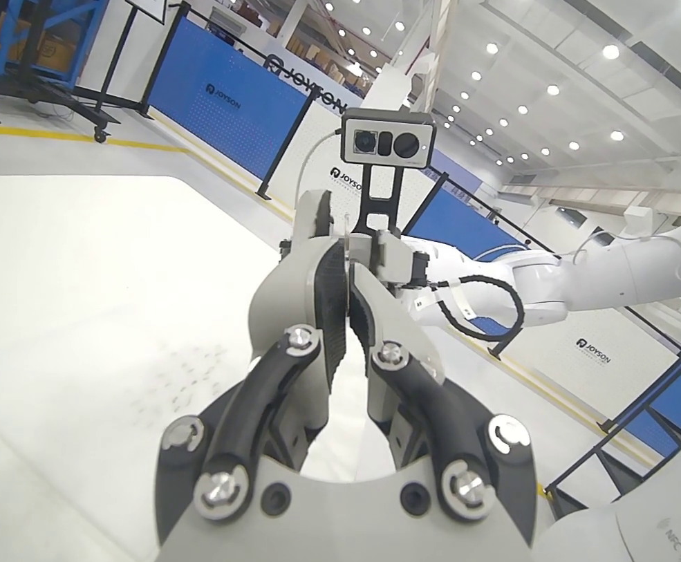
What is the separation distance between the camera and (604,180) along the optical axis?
5.716 meters

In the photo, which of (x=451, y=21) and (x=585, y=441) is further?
(x=451, y=21)

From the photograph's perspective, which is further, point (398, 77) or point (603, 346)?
point (398, 77)

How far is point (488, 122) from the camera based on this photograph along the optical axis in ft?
20.248

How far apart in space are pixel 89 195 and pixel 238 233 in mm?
268

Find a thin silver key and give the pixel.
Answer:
(346, 231)

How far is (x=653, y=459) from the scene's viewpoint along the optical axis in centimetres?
321.3

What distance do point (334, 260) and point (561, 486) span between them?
8.757 feet

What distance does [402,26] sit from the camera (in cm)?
557.7

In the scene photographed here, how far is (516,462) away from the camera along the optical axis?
0.068m

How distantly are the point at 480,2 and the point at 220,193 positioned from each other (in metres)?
4.498

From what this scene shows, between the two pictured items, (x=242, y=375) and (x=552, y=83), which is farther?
(x=552, y=83)

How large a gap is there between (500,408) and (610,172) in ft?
18.808

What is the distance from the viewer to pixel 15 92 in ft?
5.995

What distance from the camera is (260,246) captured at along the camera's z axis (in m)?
0.722

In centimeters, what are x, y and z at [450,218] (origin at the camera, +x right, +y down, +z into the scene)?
(100.8, -57.6, 296.8)

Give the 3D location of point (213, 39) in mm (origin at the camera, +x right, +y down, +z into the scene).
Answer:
(-1154, -2186, 2878)

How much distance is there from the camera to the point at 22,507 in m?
0.202
